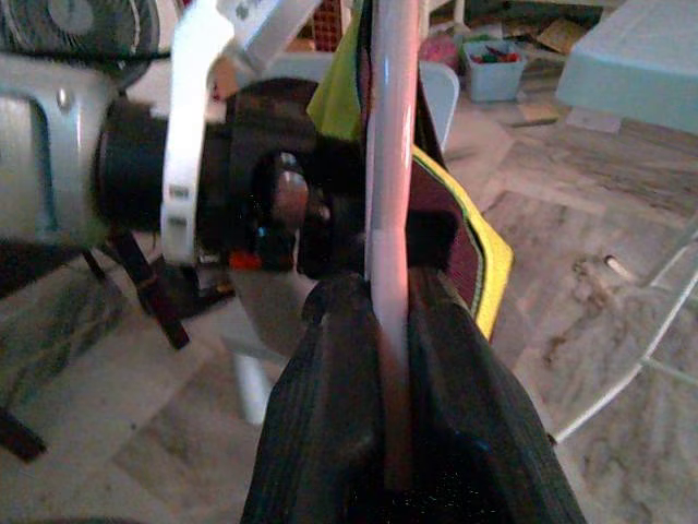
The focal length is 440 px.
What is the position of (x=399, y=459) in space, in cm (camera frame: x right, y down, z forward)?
(0.8, 3.2, 6.9)

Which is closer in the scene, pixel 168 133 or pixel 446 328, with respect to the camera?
pixel 446 328

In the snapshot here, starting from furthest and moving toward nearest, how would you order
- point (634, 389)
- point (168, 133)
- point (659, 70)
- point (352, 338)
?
point (634, 389) > point (659, 70) > point (168, 133) > point (352, 338)

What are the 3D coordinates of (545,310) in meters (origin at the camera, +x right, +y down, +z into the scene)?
(0.472, 0.133, 1.046)

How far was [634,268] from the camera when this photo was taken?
1.113 metres

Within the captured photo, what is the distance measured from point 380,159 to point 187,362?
106.0 centimetres

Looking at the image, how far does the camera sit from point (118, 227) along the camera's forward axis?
161 millimetres

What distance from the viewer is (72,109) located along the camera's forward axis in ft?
0.448

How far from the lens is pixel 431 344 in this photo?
6.7 centimetres

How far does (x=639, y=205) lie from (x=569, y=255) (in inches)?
12.63

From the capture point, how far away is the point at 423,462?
0.065m

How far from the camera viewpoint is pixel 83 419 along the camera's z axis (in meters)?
0.952

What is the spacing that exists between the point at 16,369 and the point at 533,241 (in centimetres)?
134.8

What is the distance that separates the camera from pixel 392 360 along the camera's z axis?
73mm

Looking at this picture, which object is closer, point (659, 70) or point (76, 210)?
point (76, 210)

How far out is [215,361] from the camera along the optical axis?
1.025 meters

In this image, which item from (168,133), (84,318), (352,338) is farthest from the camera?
(84,318)

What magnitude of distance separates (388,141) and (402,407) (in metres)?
0.045

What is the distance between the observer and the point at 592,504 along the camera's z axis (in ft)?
2.510

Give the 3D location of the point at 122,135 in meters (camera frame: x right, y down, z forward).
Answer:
(-0.075, -0.040, 0.146)

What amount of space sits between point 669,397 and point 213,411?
93.8 centimetres

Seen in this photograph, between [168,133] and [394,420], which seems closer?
[394,420]
